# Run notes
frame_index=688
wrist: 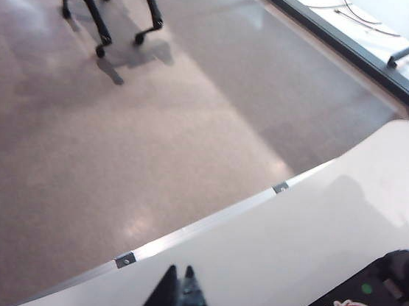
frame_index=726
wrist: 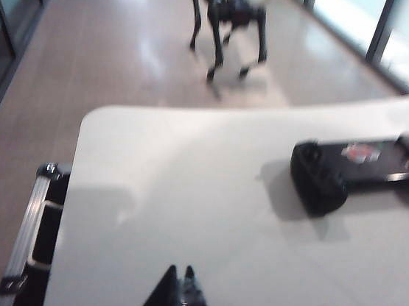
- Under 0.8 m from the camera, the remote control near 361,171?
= Yep
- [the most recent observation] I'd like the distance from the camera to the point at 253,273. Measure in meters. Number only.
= 0.36
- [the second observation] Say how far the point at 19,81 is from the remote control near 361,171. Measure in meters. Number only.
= 1.99
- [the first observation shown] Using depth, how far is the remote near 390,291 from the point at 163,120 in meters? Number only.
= 1.19
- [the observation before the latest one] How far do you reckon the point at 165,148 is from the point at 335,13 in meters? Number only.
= 1.38
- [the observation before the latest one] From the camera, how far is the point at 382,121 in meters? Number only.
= 1.48
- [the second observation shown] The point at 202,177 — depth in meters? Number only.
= 0.46
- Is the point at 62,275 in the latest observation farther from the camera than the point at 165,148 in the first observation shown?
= Nope
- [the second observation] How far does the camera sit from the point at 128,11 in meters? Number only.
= 2.77
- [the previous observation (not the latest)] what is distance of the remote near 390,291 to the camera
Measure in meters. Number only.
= 0.35
